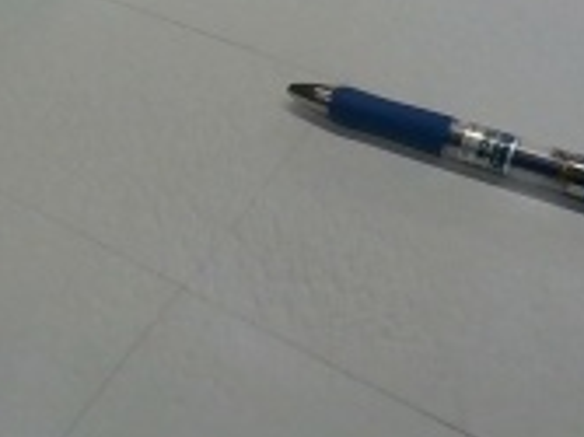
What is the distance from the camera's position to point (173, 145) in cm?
25.3

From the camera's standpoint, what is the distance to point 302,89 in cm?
25.4

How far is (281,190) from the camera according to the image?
0.238 m

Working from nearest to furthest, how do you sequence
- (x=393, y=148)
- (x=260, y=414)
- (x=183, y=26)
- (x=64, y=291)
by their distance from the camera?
(x=260, y=414) < (x=64, y=291) < (x=393, y=148) < (x=183, y=26)

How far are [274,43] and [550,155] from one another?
0.107 meters

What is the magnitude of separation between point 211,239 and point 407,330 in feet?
0.213

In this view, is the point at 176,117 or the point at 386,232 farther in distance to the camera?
the point at 176,117

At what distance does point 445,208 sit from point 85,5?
164 mm

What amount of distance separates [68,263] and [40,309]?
1.7cm

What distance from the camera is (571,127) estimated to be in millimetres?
244

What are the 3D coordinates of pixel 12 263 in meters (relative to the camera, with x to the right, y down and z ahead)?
(-0.085, 0.014, 0.230)

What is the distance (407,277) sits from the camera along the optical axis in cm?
21.5

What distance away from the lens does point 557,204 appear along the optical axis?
0.742ft

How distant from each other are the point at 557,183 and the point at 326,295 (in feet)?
0.247

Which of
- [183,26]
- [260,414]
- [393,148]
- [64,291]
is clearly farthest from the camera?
[183,26]

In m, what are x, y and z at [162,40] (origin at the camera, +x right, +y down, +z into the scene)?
(-0.047, -0.064, 0.285)

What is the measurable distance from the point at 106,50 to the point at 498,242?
0.517 ft

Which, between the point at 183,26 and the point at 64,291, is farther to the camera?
the point at 183,26

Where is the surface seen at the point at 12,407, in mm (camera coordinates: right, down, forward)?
(-76, 51, 201)

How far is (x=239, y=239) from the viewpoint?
228mm

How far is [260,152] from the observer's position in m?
0.248

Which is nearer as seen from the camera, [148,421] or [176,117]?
[148,421]

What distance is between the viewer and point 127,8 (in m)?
0.297
